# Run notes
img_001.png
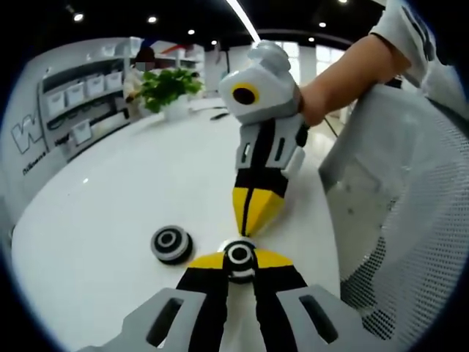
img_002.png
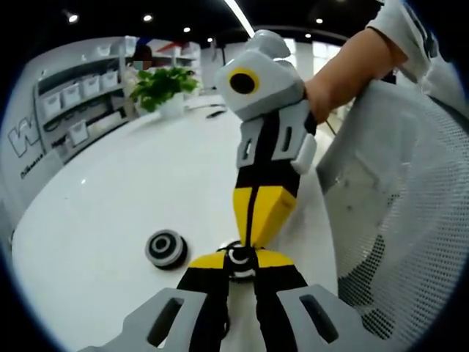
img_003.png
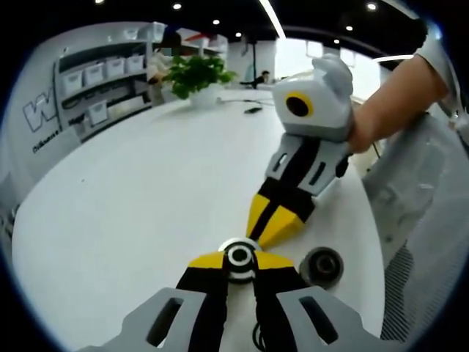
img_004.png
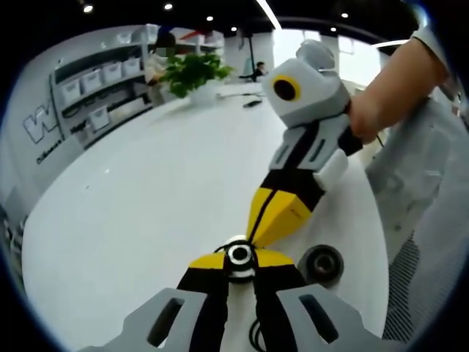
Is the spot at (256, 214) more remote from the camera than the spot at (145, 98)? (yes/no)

no

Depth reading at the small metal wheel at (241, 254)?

0.126 meters

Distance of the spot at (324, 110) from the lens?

0.117 meters

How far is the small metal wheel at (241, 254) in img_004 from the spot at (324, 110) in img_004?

0.150 meters

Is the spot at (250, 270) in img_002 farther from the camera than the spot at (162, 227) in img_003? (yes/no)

no

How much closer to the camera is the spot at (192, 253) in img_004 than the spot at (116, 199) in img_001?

0.078 meters

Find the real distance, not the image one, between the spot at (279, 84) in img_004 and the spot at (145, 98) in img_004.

2.843 meters

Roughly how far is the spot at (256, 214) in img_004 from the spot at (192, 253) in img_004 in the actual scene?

0.082 meters

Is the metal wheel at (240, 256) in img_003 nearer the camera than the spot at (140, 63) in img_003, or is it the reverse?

the metal wheel at (240, 256) in img_003

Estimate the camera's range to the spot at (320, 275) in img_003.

0.102 meters

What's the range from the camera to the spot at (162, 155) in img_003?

0.322 meters

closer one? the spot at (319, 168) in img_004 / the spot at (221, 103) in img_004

the spot at (319, 168) in img_004

